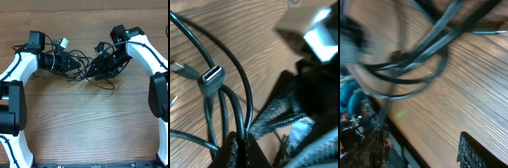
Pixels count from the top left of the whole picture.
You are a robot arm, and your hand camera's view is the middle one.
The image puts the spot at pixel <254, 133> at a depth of 17.3 cm.
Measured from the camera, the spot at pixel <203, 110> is 21.5 cm away.
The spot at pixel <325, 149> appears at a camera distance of 13.8 cm.
